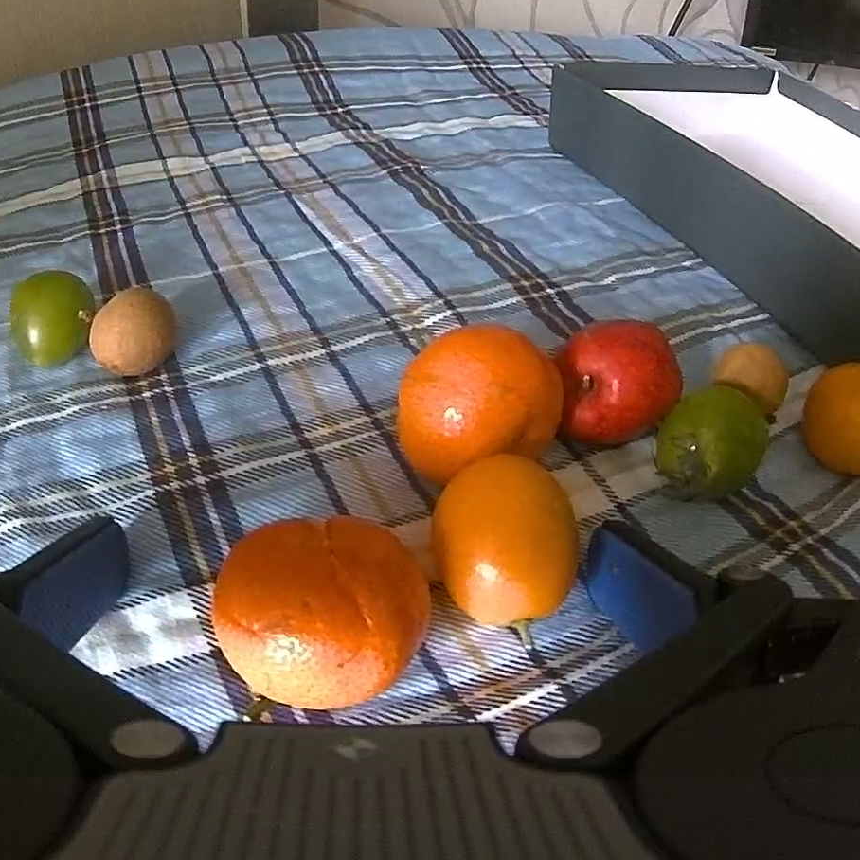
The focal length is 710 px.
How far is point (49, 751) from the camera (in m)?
0.056
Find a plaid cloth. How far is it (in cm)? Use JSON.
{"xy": [331, 203], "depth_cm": 27.4}
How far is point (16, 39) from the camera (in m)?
0.407
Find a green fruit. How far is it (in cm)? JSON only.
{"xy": [709, 441], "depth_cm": 15.3}
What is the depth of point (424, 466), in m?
0.157
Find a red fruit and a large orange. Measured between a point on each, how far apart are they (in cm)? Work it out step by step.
Red fruit: pixel (620, 369), depth: about 16.0 cm
Large orange: pixel (478, 390), depth: about 14.9 cm
Difference in the image plane: about 3.7 cm
Depth difference = 16.0 - 14.9 = 1.1 cm
Distance = sqrt(difference in the image plane^2 + depth difference^2) = sqrt(3.7^2 + 1.1^2) = 3.9 cm
